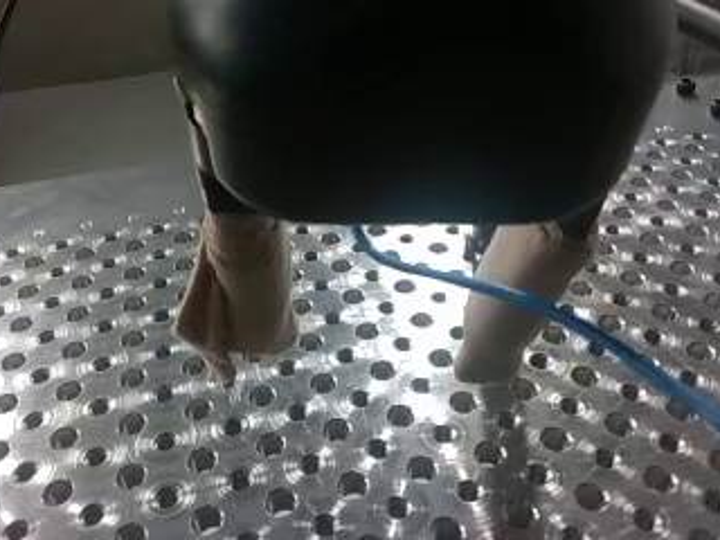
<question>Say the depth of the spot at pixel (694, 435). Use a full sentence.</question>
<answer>The spot at pixel (694, 435) sits 19.6 cm from the camera.</answer>
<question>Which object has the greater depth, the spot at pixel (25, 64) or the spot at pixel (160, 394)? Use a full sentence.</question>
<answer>Of the spot at pixel (25, 64) and the spot at pixel (160, 394), the one with the larger depth is the spot at pixel (25, 64).</answer>
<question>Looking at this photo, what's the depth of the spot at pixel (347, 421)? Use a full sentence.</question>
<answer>The picture puts the spot at pixel (347, 421) at a depth of 20.6 cm.</answer>
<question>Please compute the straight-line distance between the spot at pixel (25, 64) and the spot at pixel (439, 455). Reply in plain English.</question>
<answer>Straight-line distance, the spot at pixel (25, 64) to the spot at pixel (439, 455): 242.1 cm.</answer>
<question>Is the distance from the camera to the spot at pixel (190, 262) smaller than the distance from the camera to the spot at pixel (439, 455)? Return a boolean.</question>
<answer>False</answer>
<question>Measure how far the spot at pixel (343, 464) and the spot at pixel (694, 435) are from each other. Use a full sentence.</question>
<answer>Measured point to point, the spot at pixel (343, 464) and the spot at pixel (694, 435) are 10.0 cm apart.</answer>
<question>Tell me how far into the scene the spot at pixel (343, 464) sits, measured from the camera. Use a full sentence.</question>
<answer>The z-distance from the camera to the spot at pixel (343, 464) is 19.3 cm.</answer>
